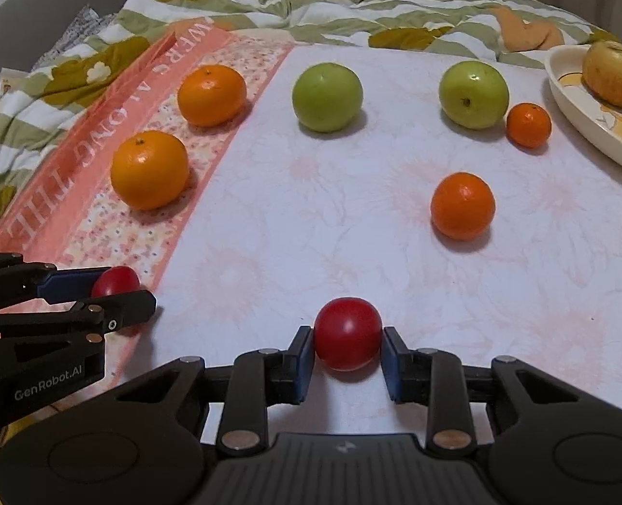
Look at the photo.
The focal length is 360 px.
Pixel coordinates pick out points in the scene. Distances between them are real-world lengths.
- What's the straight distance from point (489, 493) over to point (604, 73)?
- 373 mm
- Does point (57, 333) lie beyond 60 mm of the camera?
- Yep
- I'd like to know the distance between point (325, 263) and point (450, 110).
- 151 mm
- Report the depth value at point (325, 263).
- 203 mm
